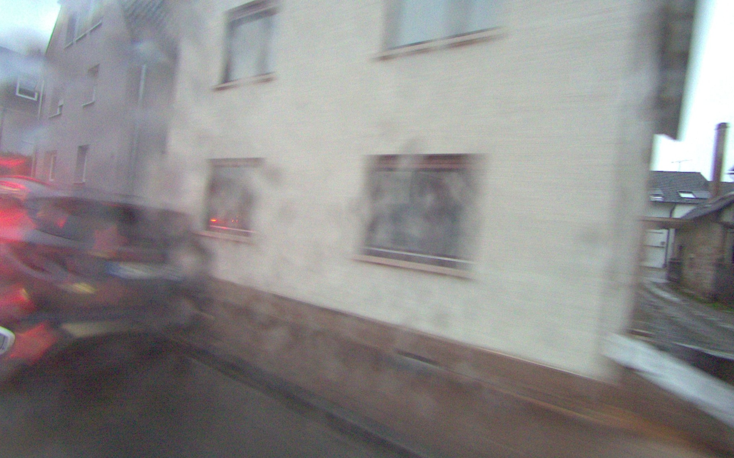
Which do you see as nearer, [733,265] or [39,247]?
[39,247]

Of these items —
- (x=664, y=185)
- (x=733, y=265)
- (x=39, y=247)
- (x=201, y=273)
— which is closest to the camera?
(x=39, y=247)

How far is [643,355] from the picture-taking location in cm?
466

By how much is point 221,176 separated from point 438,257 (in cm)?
495

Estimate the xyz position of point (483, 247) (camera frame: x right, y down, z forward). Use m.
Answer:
(1.33, 0.10, 4.34)

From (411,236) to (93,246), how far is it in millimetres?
3707

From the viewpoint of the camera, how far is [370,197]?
5324 millimetres

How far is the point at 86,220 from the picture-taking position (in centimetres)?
300

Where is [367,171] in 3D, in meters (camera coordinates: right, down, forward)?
(-0.02, -0.91, 5.22)

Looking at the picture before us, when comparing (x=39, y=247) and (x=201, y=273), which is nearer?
(x=39, y=247)

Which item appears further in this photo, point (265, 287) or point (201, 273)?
point (265, 287)

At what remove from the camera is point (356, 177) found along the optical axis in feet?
17.4

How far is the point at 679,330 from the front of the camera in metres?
9.98

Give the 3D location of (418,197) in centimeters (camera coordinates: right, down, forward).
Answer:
(72, -59, 543)

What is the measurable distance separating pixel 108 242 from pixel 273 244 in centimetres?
313

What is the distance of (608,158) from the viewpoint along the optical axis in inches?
146

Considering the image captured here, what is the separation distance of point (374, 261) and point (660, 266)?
42.7m

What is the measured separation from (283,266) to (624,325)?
4.48 m

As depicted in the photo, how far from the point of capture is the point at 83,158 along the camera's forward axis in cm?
1393

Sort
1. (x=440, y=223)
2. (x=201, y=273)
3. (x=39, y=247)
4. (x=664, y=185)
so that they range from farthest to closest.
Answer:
1. (x=664, y=185)
2. (x=440, y=223)
3. (x=201, y=273)
4. (x=39, y=247)

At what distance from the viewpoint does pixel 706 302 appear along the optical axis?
55.0 ft

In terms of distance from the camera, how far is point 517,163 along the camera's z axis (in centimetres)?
417

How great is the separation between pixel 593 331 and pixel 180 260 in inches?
158
